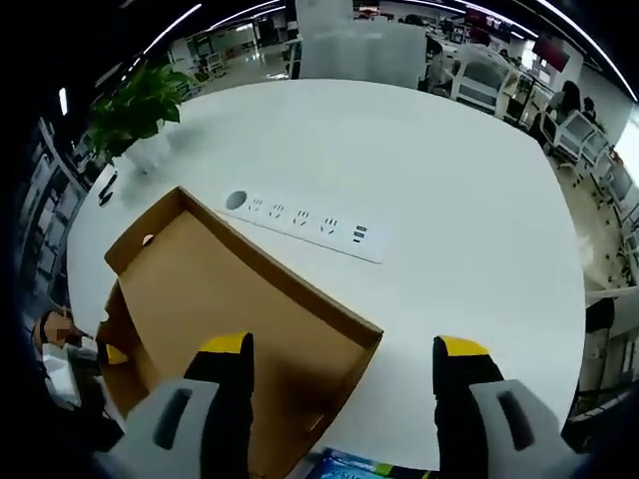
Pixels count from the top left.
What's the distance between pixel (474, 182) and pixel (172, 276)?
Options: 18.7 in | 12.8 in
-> 18.7 in
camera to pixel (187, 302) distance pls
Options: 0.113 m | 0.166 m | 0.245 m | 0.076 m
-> 0.166 m
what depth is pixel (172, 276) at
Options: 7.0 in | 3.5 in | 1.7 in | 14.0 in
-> 7.0 in
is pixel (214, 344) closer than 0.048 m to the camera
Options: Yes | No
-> No
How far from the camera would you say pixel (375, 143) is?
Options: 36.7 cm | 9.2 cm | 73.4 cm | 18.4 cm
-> 36.7 cm
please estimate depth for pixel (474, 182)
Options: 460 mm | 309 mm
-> 309 mm
